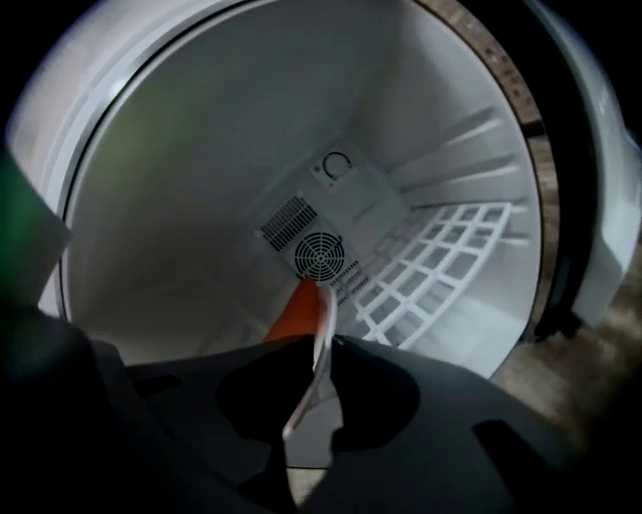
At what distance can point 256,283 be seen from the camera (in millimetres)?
240

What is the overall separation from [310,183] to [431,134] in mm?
174

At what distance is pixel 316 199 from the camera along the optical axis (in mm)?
228

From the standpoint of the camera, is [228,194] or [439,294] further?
[228,194]

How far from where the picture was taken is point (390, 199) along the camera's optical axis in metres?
0.237

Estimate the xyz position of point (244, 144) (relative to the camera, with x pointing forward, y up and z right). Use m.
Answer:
(0.128, 0.119, -0.082)

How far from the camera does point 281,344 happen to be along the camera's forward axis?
78 mm

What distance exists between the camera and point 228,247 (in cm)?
22.6

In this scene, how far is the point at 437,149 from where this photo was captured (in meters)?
0.120

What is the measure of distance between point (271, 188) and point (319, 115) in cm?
12.6

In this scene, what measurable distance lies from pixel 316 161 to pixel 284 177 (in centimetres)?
5.7

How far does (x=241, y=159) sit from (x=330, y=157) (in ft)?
0.455

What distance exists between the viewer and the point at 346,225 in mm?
239

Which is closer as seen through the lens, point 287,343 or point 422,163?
point 287,343

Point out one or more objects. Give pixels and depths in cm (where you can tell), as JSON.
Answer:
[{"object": "orange food", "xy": [294, 314]}, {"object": "round fan grille", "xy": [320, 256], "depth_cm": 23.8}, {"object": "white wire shelf", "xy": [430, 272]}]

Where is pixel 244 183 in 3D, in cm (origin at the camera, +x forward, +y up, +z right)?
(17.9, 9.9, -10.5)

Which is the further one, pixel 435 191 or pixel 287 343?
pixel 435 191

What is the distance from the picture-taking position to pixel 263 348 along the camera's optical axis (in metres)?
0.070
